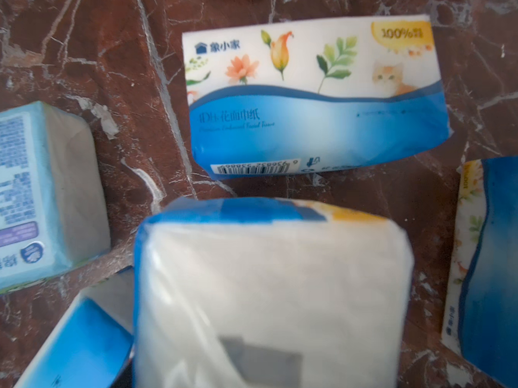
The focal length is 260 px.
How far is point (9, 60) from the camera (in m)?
0.224
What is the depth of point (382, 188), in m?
0.215
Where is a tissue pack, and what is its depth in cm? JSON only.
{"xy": [270, 290], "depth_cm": 5.6}
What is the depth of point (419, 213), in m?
0.213
